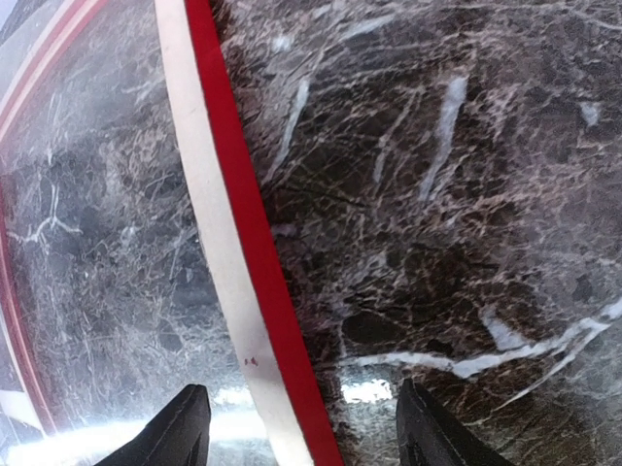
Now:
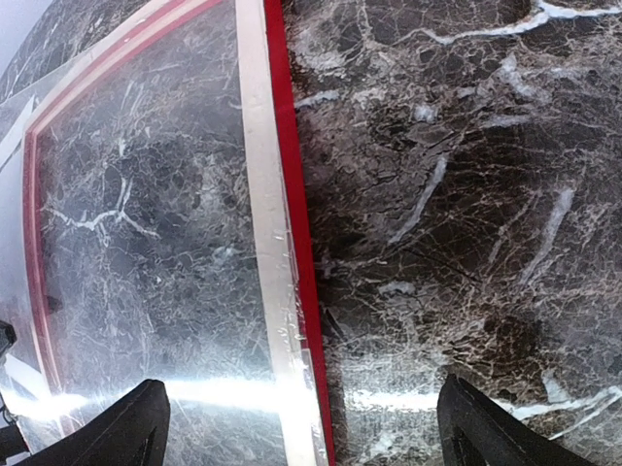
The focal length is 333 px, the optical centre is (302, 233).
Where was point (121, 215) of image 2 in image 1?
[54, 220]
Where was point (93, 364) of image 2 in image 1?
[57, 376]
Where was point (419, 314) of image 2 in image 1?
[307, 258]
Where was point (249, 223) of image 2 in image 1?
[143, 198]
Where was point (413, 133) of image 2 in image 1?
[272, 66]
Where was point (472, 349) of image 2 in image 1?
[379, 291]
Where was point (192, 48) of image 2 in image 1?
[95, 49]
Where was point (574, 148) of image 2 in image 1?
[457, 32]
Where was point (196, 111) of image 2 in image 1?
[98, 105]
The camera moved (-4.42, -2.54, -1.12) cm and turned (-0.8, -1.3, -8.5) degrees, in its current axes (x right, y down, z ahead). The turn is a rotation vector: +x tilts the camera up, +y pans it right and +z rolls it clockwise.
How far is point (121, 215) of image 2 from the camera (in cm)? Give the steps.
Match in image 1: (54, 220)
Lens distortion: too large to triangulate
Depth ~ 20.8 cm
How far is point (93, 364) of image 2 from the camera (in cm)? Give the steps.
Match in image 1: (57, 376)
Lens distortion: too large to triangulate
Depth ~ 24.0 cm
